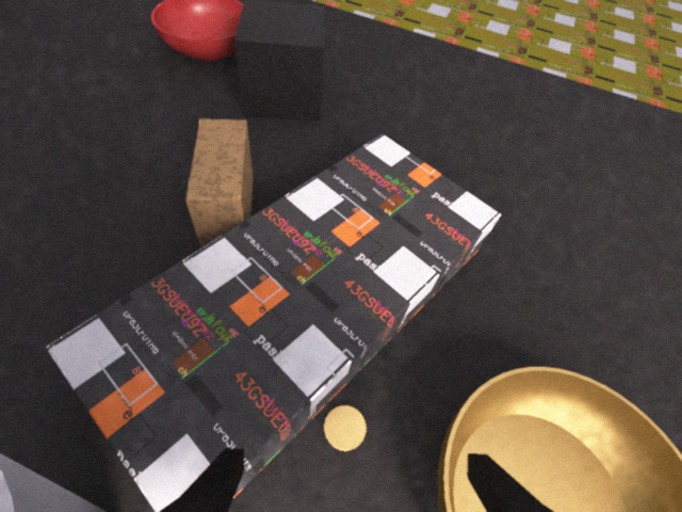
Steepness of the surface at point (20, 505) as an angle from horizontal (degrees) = 84
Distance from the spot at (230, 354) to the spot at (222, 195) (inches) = 3.5
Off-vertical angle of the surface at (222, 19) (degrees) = 41
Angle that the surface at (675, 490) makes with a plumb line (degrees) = 10
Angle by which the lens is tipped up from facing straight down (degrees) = 35
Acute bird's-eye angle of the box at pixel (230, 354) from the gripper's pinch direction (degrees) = 47
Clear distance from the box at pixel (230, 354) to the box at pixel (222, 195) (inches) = 0.2
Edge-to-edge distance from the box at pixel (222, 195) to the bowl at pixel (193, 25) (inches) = 5.0
